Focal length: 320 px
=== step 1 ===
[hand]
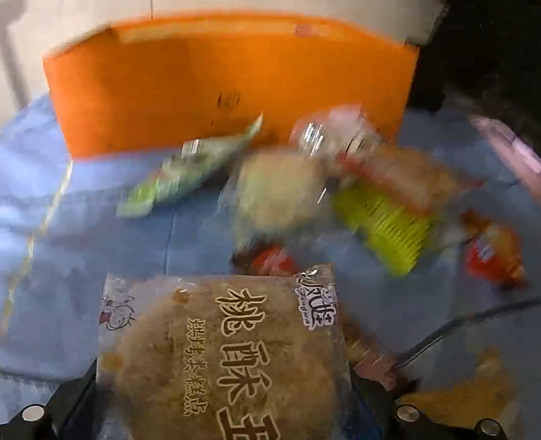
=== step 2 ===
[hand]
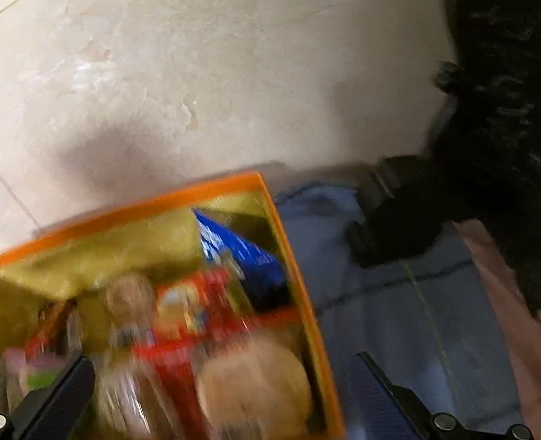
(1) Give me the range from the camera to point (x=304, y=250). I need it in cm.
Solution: It's roughly 36.0 centimeters from the lens.
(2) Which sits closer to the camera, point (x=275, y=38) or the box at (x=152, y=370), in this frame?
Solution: It looks like the box at (x=152, y=370) is nearer.
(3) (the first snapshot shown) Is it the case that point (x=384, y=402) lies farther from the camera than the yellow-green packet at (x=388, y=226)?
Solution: Nope.
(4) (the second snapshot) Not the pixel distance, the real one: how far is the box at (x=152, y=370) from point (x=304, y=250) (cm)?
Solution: ~21.6 centimeters
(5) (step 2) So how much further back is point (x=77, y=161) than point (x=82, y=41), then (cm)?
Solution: My estimate is 8.3 centimeters.
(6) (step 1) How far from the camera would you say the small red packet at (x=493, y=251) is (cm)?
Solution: About 20.3 centimeters.
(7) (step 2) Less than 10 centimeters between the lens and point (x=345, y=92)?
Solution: Nope.
